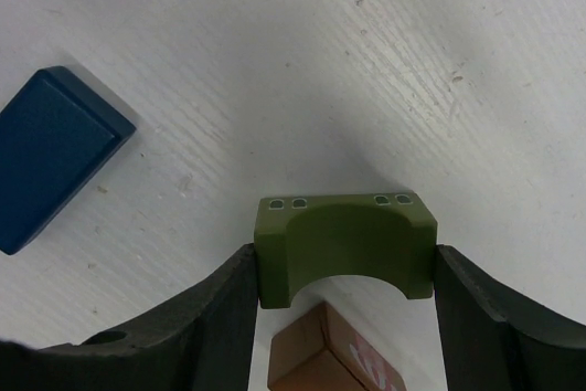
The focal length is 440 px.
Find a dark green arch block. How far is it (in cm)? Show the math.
Location: (347, 243)
Endpoints: (258, 253), (435, 246)
Apparent span = sqrt((435 - 258)**2 + (253 - 246)**2) = 177 px
Physical span ~ 5.8 cm
Distance from the camera = focal length * physical span / apparent span = 440 * 5.8 / 177 = 14.4 cm
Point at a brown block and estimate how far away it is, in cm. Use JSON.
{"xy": [341, 384], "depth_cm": 15.9}
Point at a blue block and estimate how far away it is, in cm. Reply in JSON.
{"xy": [49, 157], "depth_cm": 13.4}
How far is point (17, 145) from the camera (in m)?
0.132
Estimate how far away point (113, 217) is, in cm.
15.7
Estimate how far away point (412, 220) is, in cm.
14.2
